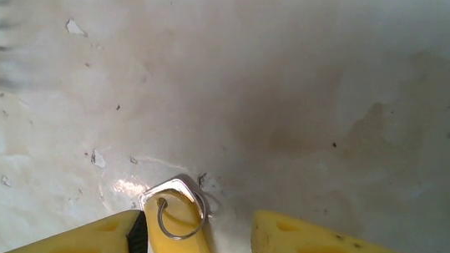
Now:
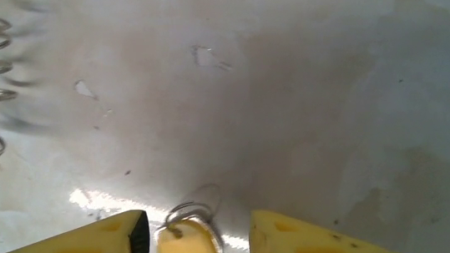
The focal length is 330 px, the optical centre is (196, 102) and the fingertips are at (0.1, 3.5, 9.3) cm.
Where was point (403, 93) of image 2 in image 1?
out of view
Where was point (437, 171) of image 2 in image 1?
out of view
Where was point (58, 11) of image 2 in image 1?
out of view
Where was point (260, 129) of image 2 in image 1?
[247, 50]
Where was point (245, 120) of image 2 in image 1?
[230, 41]
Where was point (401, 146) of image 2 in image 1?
[406, 51]
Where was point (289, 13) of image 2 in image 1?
out of view
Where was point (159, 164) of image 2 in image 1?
[147, 96]
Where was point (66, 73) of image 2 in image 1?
[57, 14]
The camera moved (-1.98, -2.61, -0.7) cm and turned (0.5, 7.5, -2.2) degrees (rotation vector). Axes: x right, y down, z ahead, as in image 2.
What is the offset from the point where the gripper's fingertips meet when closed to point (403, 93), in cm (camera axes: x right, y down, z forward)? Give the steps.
In image 1: out of view, so can't triangulate
Depth by eye ≈ 10.6 cm
Right of the camera = (x − centre x) × depth ÷ focal length = (403 − 196) × 10.6 ÷ 330 = 6.6 cm
Down from the camera = (y − centre y) × depth ÷ focal length = (93 − 102) × 10.6 ÷ 330 = -0.3 cm
Offset = (right, down, depth) − fingertips = (6.6, -0.3, 10.6) − (0.1, 3.5, 9.3) = (6.5, -3.8, 1.3) cm
Between the fingers? no
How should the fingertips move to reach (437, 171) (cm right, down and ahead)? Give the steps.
In image 1: out of view, so can't triangulate
Depth by eye ≈ 10.5 cm
Right of the camera = (x − centre x) × depth ÷ focal length = (437 − 196) × 10.5 ÷ 330 = 7.7 cm
Down from the camera = (y − centre y) × depth ÷ focal length = (171 − 102) × 10.5 ÷ 330 = 2.2 cm
Offset = (right, down, depth) − fingertips = (7.7, 2.2, 10.5) − (0.1, 3.5, 9.3) = (7.6, -1.3, 1.2) cm
Between the fingers? no
